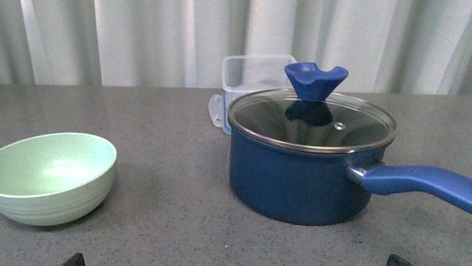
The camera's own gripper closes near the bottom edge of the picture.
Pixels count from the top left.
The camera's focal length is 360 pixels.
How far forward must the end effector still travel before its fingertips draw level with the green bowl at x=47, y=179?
Roughly 11.4 inches.
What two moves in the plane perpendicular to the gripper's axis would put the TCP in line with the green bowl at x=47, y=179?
Left: 7.3 inches, then down: 5.5 inches.
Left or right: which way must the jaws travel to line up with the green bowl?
Left.
